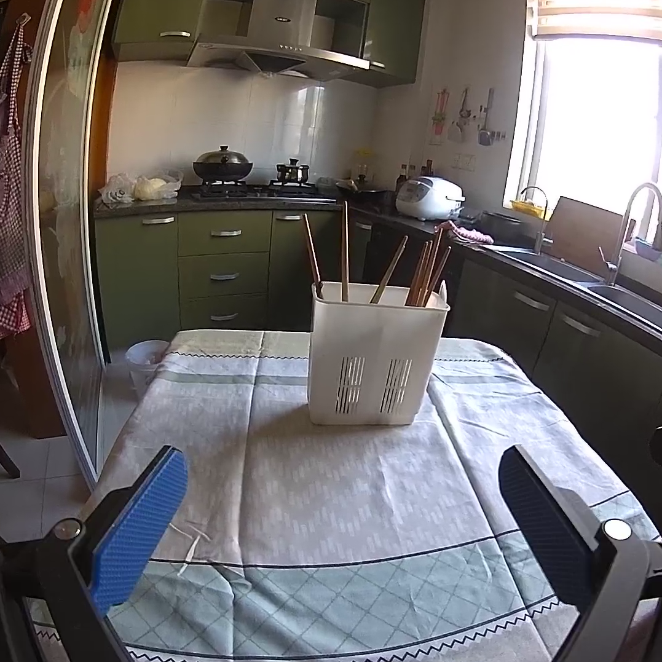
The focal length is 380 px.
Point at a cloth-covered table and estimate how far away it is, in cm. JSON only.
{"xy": [345, 533], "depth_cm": 30.6}
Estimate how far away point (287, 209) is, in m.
1.769
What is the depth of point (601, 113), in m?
1.162
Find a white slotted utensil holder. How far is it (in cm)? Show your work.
Pixel: (377, 361)
Edge pixels: (309, 352), (433, 356)
Size in pixels = √((433 - 309)² + (356 - 352)²) = 124 px
Real size ≈ 13.5 cm
Depth = focal length · real size / size in pixels = 380 · 13.5 / 124 = 41.4 cm
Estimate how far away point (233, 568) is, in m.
0.256
